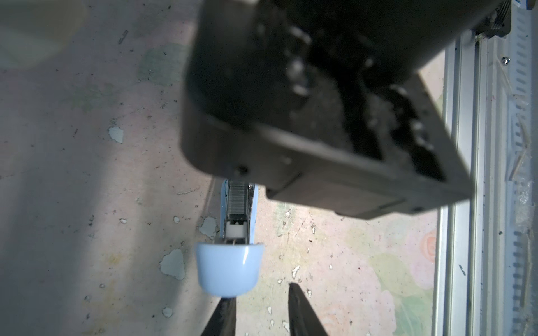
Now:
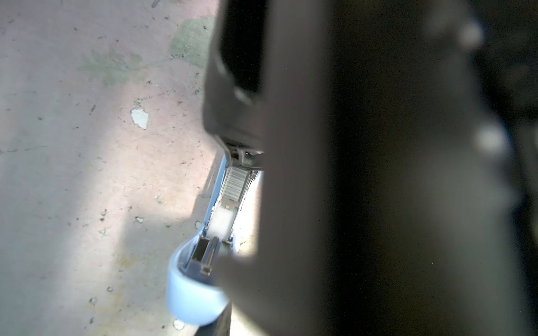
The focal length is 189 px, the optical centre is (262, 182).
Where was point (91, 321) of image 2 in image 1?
[87, 316]
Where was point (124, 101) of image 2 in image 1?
[102, 122]
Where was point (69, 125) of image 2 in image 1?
[57, 147]
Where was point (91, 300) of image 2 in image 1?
[86, 297]
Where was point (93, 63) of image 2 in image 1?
[73, 95]
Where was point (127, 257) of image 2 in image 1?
[115, 255]
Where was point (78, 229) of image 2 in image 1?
[70, 235]
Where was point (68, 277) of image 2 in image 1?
[64, 279]
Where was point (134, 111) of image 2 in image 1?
[110, 129]
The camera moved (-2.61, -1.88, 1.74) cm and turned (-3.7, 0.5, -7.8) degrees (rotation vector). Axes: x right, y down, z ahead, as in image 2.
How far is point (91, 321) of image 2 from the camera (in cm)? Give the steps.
Same point in image 1: (87, 316)
Lens distortion: small, but non-square pixels can throw off triangulation
Depth ≈ 11.5 cm
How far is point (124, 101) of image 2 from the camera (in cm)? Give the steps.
Same point in image 1: (102, 122)
Lens distortion: small
Corrected for the turn = (102, 122) rotated by (3.7, -0.5, 7.8) degrees = (106, 86)
Parallax in x = 106 − 124 = -18 px
Pixels from centre = 106 − 262 = -156 px
Depth = (focal length × move right − pixels from centre × move ahead) ÷ parallax = (189 × (-2.61) − (-156) × 1.74) ÷ (-18) = (-493.29 − (-271.44)) ÷ (-18) = -221.85 ÷ (-18) = 12.3 cm
